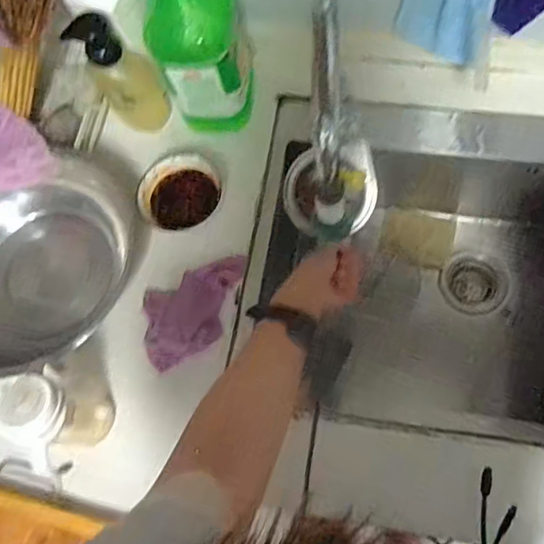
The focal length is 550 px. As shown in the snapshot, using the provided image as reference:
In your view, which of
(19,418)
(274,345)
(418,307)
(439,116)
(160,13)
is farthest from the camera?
(418,307)

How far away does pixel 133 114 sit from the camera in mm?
770

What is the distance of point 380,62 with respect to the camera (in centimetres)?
77.7

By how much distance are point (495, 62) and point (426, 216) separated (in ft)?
0.87

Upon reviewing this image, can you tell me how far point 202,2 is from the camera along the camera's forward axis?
62.4 cm

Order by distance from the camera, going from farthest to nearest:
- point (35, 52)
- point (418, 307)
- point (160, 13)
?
point (418, 307)
point (35, 52)
point (160, 13)

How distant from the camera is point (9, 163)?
2.464 feet

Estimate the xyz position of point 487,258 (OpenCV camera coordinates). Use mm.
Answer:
(361, -23, 906)

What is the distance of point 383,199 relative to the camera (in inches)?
35.67

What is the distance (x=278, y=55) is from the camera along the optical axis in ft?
2.62

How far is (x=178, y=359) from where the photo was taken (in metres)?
0.71

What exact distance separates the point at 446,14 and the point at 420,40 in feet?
0.20

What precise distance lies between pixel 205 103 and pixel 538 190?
19.89 inches

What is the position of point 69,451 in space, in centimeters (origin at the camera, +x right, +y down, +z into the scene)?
(-23.9, 21.1, 70.0)

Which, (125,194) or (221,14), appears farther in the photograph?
(125,194)

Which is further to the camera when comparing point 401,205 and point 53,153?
point 401,205

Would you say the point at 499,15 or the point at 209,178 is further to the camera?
the point at 209,178

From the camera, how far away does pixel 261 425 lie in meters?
0.48

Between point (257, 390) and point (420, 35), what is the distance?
21.27 inches

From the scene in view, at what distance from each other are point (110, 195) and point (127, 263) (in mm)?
93

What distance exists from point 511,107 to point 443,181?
0.516 feet

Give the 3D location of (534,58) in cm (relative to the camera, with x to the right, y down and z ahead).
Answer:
(38.9, -31.6, 76.9)

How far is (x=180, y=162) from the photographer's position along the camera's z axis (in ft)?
2.54
